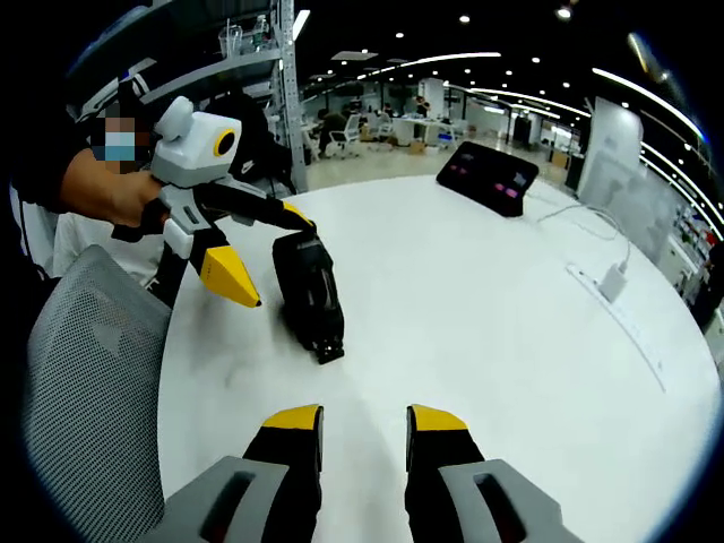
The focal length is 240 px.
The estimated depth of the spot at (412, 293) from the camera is 0.259 m.
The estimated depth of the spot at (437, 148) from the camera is 3.649 m.
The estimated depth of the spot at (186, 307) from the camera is 0.264 m.
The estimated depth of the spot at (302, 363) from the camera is 0.204 m.
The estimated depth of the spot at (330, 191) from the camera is 0.515 m.
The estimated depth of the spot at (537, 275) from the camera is 0.266 m.
